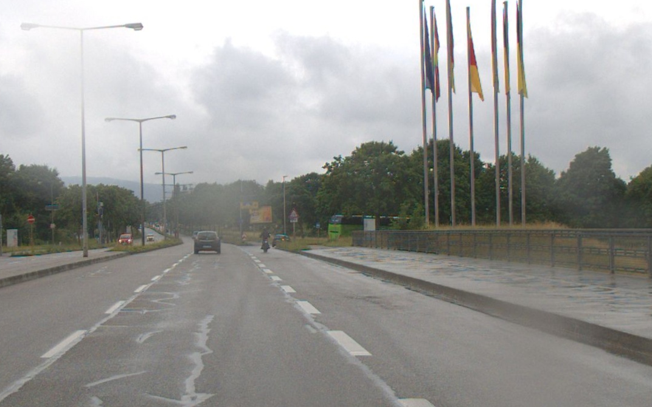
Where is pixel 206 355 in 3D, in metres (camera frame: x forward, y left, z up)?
(11.03, 1.35, -1.65)

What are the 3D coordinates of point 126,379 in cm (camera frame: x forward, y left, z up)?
(924, 190, -161)

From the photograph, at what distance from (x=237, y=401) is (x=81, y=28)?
128ft

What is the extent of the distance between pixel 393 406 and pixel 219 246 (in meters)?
54.0

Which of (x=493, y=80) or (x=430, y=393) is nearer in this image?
(x=430, y=393)

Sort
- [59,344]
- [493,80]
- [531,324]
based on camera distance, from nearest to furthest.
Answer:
[59,344] → [531,324] → [493,80]

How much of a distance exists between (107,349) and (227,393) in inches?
135

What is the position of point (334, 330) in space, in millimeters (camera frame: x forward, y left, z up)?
(13850, -108, -1705)

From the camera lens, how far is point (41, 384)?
9.02 m

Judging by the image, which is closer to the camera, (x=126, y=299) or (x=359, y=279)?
(x=126, y=299)

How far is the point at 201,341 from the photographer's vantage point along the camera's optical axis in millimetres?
12317

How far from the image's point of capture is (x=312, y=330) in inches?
550

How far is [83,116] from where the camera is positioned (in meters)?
44.4

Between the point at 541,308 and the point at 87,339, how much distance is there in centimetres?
730

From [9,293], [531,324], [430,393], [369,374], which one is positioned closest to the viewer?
[430,393]

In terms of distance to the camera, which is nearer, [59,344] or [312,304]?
[59,344]

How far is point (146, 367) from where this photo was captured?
1019 centimetres

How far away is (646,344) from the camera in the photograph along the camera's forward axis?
11994 millimetres

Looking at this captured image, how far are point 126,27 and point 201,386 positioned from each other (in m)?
37.9

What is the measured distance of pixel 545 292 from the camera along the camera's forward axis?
721 inches

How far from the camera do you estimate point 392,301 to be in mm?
19520

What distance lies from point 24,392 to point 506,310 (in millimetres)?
10742

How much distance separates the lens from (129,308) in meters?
17.5
